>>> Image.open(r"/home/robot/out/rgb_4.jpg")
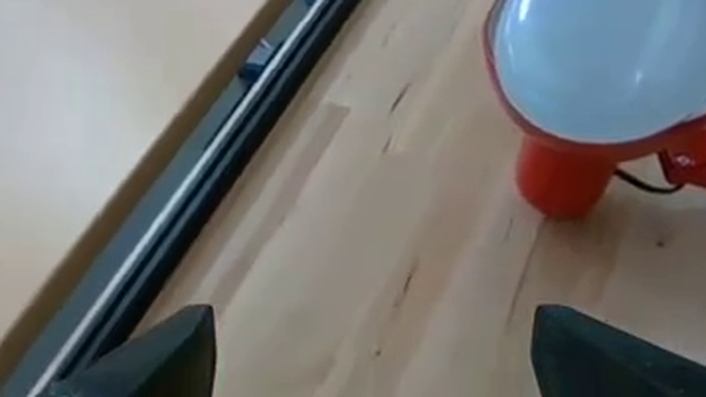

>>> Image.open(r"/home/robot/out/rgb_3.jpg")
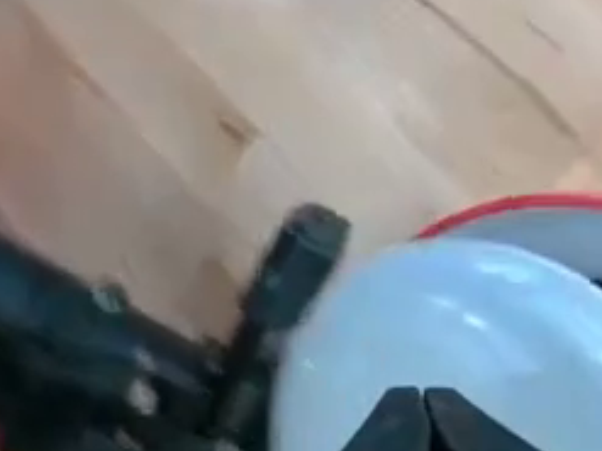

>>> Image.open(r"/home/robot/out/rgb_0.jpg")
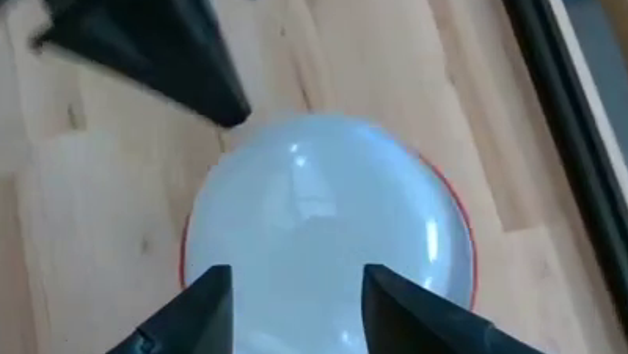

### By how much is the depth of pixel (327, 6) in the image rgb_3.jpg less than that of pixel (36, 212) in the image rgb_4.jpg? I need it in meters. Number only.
0.150

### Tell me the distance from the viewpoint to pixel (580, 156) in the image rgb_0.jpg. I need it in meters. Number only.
0.364

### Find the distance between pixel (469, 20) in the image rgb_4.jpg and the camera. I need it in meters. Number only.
0.551

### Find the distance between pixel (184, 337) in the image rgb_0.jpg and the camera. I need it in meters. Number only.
0.069

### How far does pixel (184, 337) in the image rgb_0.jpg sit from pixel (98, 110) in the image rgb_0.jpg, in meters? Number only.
0.317

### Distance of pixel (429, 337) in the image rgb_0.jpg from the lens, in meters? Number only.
0.075

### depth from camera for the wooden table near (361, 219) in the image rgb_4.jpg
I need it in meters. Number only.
0.451

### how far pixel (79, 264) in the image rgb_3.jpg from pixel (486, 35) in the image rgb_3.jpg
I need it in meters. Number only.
0.224

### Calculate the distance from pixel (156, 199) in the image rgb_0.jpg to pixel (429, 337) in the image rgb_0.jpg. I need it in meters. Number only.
0.291

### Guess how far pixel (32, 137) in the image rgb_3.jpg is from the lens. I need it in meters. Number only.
0.421

